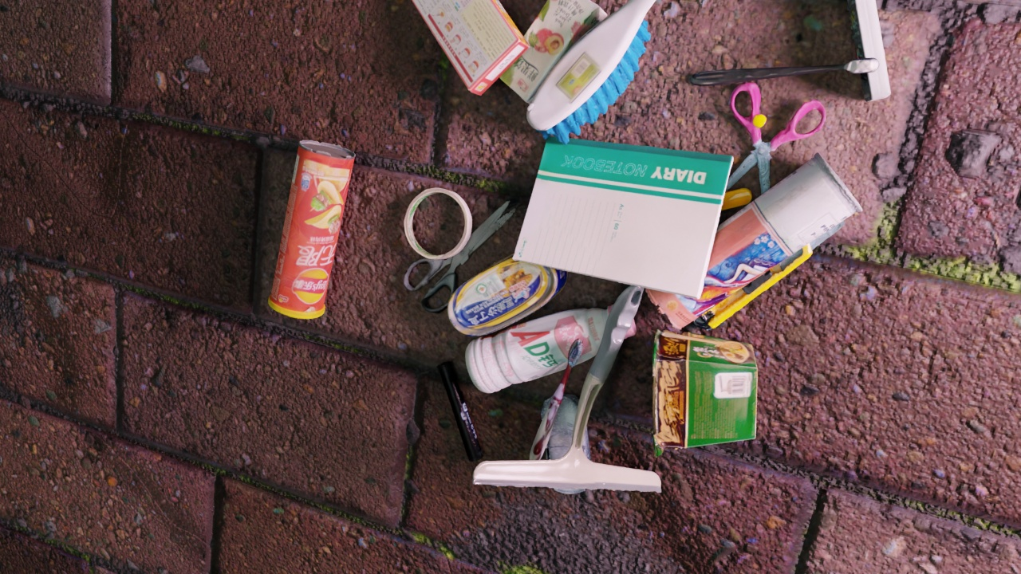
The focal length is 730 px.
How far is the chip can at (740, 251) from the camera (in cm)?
75.0
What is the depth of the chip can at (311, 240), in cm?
91.9
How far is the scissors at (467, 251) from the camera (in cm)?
89.3
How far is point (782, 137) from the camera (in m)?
0.743
